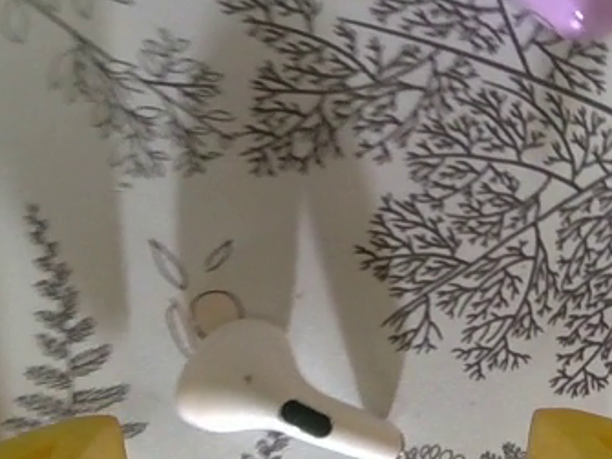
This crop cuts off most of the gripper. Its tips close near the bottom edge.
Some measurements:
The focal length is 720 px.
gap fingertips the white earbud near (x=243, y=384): 14 millimeters
